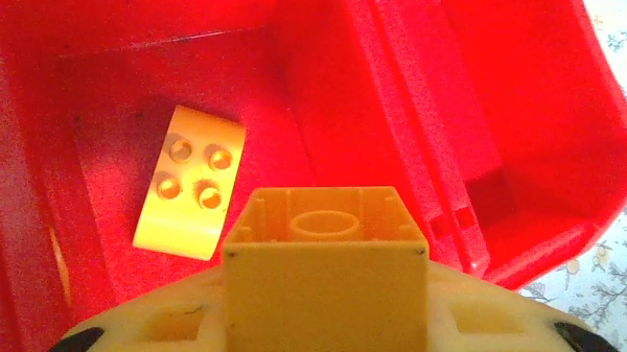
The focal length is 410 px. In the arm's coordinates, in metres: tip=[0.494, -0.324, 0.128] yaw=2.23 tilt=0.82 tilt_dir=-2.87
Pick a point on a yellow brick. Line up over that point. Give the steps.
Yellow brick: pixel (322, 281)
Spot straight below the gripper: (243, 268)
Error right in the image ≈ -0.015 m, after correcting for the viewing angle (in raw pixels, the point is right of the landing spot)
Error up in the image ≈ 0.002 m
Image right, in the arm's axes = (cos(yaw), sin(yaw)) = (cos(2.23), sin(2.23)) = (-0.612, 0.790)
Image up, in the arm's axes = (-sin(yaw), cos(yaw)) = (-0.790, -0.612)
Move = error right × image right + error up × image up = -0.015 × (-0.612, 0.790) + 0.002 × (-0.790, -0.612) = (0.008, -0.013) m
Goal = tip + move = (0.494, -0.324) + (0.008, -0.013) = (0.502, -0.337) m
Length of the move = √(0.008² + (-0.013)²) = 0.015 m
Lined up before moving (within 0.02 m)? 0.015 < 0.02, so yes
